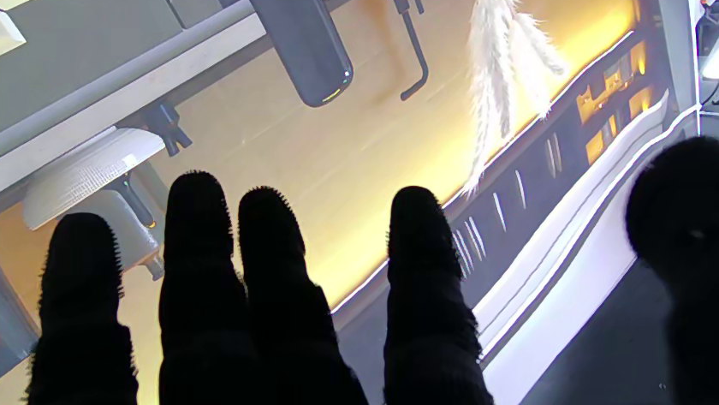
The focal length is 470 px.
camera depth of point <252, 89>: 52 cm
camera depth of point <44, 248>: 42 cm
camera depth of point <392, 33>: 63 cm
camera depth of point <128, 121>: 45 cm
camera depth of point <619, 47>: 98 cm
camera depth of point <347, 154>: 62 cm
